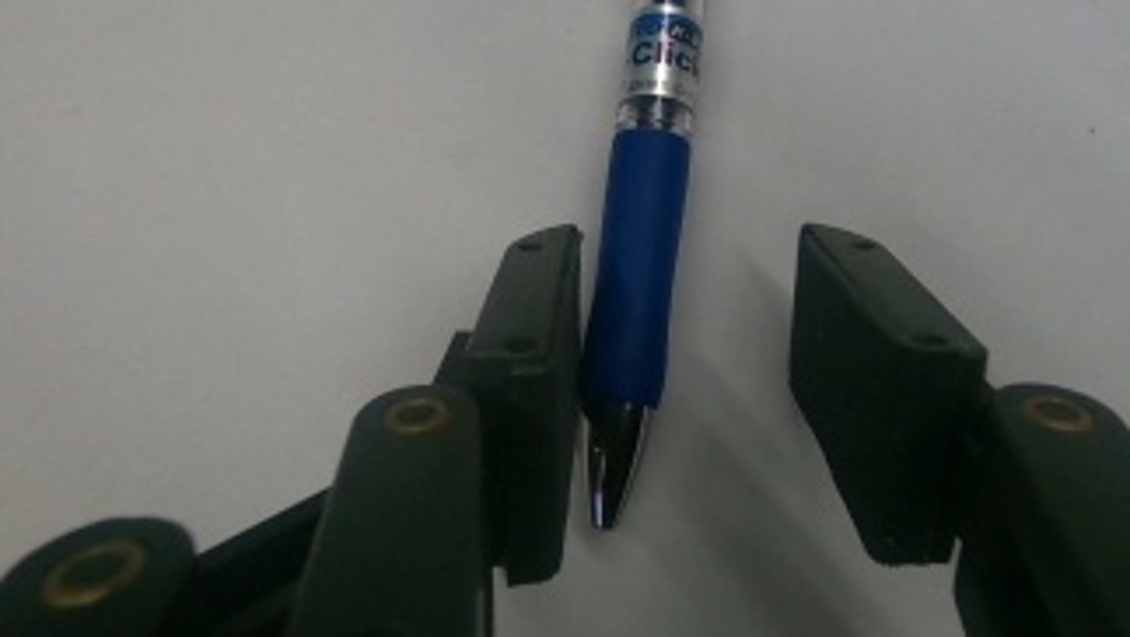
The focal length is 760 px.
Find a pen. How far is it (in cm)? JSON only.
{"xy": [624, 369], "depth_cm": 9.9}
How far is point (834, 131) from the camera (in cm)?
11.7
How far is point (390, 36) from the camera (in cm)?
12.3
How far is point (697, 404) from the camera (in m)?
0.104
